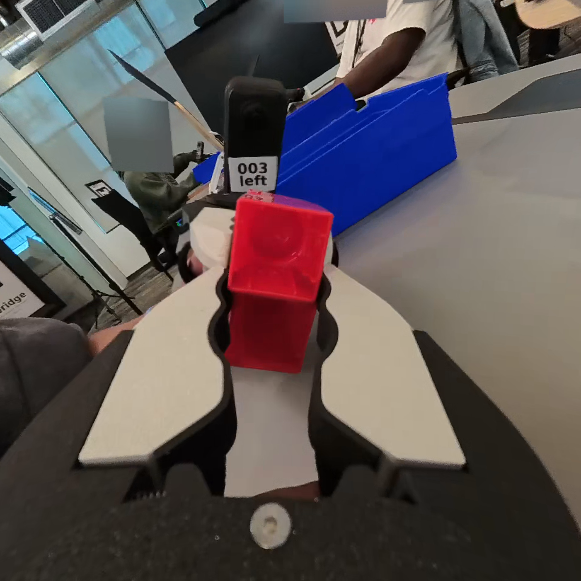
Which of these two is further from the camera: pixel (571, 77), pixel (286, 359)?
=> pixel (571, 77)
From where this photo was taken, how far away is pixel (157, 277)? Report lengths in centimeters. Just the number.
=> 425.4
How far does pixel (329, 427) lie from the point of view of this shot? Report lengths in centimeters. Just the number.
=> 7.0
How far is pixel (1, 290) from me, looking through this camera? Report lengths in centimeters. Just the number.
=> 55.9
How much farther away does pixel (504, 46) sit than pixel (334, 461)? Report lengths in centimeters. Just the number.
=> 105.1
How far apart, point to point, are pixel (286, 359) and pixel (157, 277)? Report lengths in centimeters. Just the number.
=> 448.0
